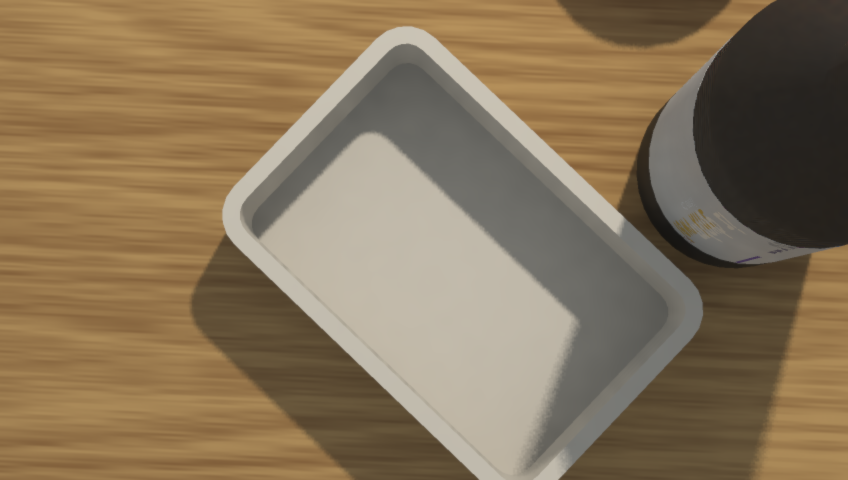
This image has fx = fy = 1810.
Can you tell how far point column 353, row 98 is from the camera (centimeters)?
69.1
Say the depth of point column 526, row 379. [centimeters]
70.8
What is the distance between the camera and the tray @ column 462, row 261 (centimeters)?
71.1
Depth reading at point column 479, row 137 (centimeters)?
71.3
